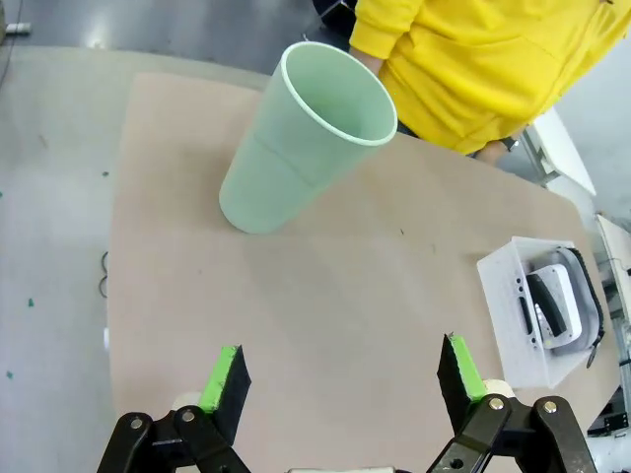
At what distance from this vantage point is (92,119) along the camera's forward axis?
1198 mm

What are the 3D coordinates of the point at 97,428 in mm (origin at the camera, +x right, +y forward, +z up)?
(-675, 851, -573)

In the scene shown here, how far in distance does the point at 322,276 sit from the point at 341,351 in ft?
0.248

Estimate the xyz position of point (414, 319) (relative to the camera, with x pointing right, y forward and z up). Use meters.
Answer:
(0.112, 0.389, -0.088)

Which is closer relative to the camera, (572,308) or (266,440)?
(266,440)

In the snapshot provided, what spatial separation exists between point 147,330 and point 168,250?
70 millimetres

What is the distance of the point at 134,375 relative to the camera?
234 millimetres

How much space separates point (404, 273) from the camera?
0.408m

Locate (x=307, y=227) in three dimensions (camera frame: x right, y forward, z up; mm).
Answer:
(-9, 365, 15)

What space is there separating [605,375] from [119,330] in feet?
3.360

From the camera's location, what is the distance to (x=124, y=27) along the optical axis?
144.7cm

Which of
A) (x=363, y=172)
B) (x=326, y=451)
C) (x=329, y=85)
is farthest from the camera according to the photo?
(x=363, y=172)

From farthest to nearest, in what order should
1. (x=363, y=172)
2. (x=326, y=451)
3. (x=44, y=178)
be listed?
(x=44, y=178)
(x=363, y=172)
(x=326, y=451)

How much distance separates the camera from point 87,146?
3.784ft

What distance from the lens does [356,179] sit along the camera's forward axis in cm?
42.8

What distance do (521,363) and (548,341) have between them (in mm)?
137

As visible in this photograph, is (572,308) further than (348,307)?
Yes

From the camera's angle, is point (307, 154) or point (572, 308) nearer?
point (307, 154)

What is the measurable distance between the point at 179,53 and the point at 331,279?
5.635 feet

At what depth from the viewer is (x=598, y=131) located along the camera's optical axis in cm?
236.5

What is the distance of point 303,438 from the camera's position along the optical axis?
0.910 feet

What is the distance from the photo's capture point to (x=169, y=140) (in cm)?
32.2

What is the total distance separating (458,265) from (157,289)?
0.382 m
